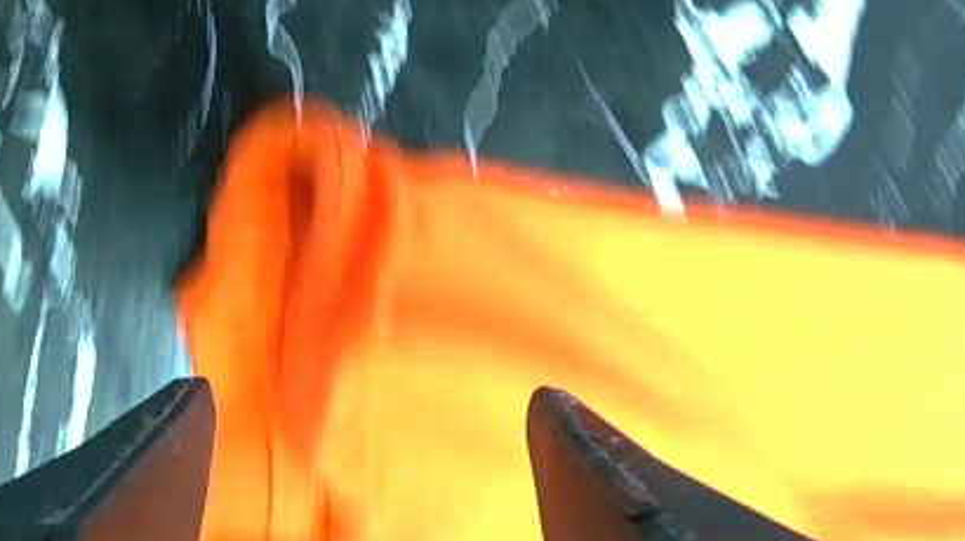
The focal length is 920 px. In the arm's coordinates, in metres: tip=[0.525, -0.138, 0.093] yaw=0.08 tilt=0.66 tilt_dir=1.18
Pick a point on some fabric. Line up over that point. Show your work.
Fabric: pixel (900, 396)
Spot straight below the gripper: (276, 292)
Gap right in the image ~ 0.202 m
Gap up in the image ~ -0.052 m
Image right, in the arm's axes = (cos(yaw), sin(yaw)) = (cos(0.08), sin(0.08)) = (0.997, 0.080)
Image up, in the arm's axes = (-sin(yaw), cos(yaw)) = (-0.080, 0.997)
Move = gap right * image right + gap up * image up = 0.202 * (0.997, 0.080) + (-0.052) * (-0.080, 0.997) = (0.206, -0.036) m
New position = tip + move = (0.525, -0.138) + (0.206, -0.036) = (0.731, -0.174) m
Length of the move = sqrt(0.206**2 + (-0.036)**2) = 0.209 m
Already lined up (within 0.02 m)? 0.209 >= 0.02, so no
